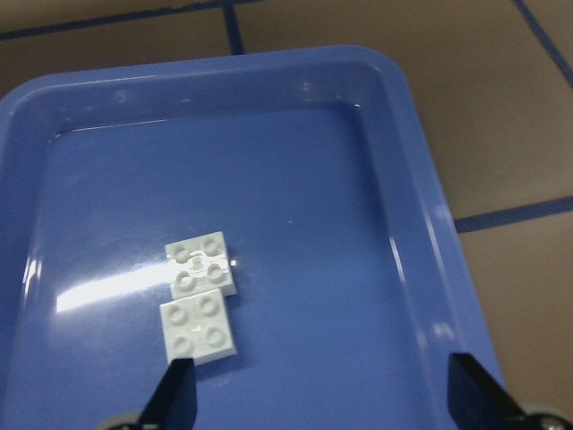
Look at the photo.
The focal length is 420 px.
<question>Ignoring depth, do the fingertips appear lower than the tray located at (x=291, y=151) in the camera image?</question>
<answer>Yes.</answer>
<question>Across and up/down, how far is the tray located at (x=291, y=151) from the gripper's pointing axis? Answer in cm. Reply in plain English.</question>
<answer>To center the tray located at (x=291, y=151) on the tool axis, the gripper moves 1.0 cm to the left and 8.6 cm up.</answer>
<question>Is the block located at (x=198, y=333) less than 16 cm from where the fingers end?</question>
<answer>Yes.</answer>
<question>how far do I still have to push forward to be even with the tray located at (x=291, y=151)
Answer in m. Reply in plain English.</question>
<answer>Counting only the direction the gripper points, the tray located at (x=291, y=151) is ahead of the jaw tips by 0.132 m.</answer>
